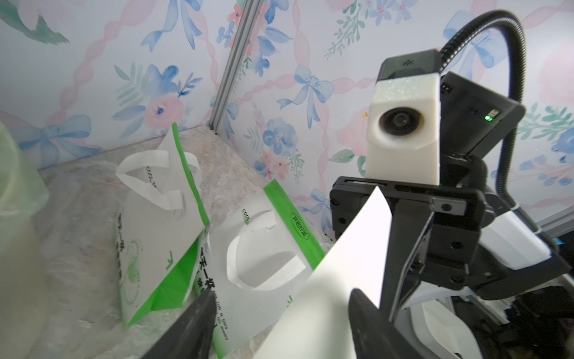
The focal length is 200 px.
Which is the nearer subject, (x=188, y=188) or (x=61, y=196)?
(x=188, y=188)

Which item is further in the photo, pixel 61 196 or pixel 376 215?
pixel 61 196

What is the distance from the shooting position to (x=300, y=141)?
745 mm

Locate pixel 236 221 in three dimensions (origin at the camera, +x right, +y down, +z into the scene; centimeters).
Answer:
(-9.1, 7.1, 39.6)

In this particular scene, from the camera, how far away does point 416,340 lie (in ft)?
2.22

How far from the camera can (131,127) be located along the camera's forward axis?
1.906ft

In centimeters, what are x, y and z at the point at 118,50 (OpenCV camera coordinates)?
(-35.6, -27.0, 43.6)

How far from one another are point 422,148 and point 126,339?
0.50 meters

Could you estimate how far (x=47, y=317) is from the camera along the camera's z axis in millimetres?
316

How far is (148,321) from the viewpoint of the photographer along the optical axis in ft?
1.23

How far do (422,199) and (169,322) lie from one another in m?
0.47

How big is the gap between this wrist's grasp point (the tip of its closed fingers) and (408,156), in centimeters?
10.9

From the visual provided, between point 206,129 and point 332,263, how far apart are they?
82.2 centimetres

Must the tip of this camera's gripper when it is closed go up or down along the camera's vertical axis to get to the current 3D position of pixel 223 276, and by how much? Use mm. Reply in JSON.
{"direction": "down", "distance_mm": 115}

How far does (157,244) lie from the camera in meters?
0.30

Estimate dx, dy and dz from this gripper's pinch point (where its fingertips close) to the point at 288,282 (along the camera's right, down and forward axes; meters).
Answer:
(0.010, 0.106, 0.240)

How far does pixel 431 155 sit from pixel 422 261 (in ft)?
0.23

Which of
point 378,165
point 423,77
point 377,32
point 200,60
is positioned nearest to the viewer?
point 423,77

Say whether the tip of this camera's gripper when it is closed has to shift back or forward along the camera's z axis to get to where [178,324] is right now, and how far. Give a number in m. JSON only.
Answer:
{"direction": "back", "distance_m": 0.024}

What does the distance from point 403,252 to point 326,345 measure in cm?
6.8

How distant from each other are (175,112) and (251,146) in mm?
300

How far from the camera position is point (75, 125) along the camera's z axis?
1.510 ft

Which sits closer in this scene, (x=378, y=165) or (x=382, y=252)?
(x=382, y=252)

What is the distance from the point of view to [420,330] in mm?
672

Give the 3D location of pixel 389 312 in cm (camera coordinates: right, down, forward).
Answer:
(5.5, 6.2, 10.3)

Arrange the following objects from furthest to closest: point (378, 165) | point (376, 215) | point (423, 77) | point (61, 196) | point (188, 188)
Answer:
point (61, 196), point (188, 188), point (378, 165), point (376, 215), point (423, 77)

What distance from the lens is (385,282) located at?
0.365ft
